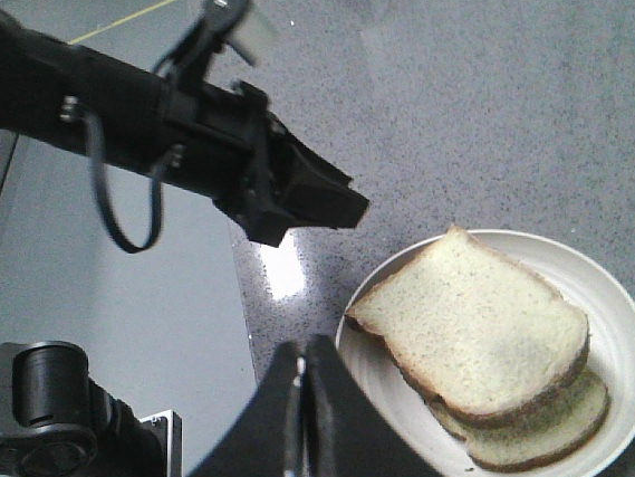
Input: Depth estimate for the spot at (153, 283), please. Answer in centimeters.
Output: 181.0
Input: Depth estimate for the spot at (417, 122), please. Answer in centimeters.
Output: 58.7
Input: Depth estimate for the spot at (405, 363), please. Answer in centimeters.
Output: 34.8
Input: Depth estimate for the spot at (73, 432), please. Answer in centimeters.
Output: 37.9
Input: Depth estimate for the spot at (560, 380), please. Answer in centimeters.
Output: 30.4
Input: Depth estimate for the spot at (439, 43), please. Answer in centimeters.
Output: 67.9
